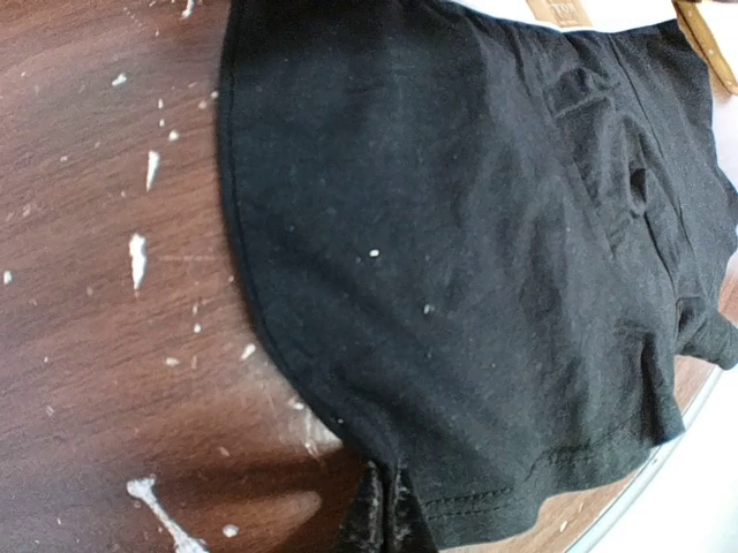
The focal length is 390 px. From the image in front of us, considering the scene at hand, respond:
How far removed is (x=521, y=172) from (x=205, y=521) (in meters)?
0.14

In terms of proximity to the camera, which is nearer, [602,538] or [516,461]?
[516,461]

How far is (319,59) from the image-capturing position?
9.8 centimetres

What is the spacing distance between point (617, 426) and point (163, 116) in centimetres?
19.3

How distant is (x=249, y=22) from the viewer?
0.299ft

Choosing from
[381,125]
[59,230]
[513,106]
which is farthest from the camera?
[513,106]

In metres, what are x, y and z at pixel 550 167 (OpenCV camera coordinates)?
(0.062, -0.043, 0.127)

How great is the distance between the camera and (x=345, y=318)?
0.313 feet

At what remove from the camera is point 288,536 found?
0.09m

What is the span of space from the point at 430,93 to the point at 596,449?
0.474 feet

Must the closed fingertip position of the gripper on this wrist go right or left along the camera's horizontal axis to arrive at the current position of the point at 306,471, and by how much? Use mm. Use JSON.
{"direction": "left", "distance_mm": 19}

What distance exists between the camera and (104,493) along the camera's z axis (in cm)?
6.8

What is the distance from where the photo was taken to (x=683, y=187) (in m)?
0.18

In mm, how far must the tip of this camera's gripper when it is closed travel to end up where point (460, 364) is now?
39

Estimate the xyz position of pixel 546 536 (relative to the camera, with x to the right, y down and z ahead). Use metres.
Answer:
(0.064, 0.096, 0.119)

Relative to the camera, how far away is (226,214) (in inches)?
3.42

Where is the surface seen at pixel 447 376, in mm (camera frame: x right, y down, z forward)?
(19, 24, 103)

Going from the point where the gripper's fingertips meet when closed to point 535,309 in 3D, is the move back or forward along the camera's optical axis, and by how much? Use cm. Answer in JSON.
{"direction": "forward", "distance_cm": 2.5}

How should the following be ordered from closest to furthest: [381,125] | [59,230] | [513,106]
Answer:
[59,230] < [381,125] < [513,106]

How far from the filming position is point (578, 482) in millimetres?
126

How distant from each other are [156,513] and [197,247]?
0.219 ft

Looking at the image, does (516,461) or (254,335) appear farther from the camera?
(516,461)

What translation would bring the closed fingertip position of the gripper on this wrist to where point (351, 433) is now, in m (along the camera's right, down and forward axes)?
(-0.008, -0.015, 0.001)

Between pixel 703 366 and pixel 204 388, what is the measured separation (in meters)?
0.27

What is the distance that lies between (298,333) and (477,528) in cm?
8.5

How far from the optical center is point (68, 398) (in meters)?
0.07

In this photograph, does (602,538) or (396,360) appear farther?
(602,538)
